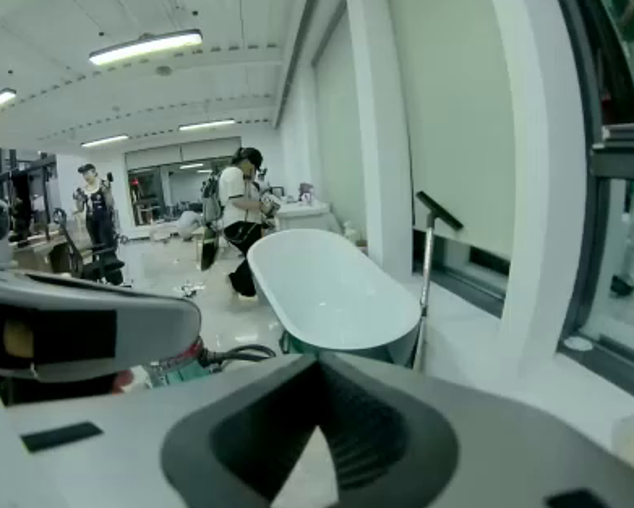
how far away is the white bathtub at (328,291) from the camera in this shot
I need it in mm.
1640 millimetres.

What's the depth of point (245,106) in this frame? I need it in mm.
4147 millimetres.

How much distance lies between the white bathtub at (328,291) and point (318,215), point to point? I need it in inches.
33.6 inches.

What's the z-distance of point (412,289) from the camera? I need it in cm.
127.7 centimetres.

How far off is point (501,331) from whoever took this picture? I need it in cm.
57.8 centimetres.

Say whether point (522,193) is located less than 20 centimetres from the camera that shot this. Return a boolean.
False

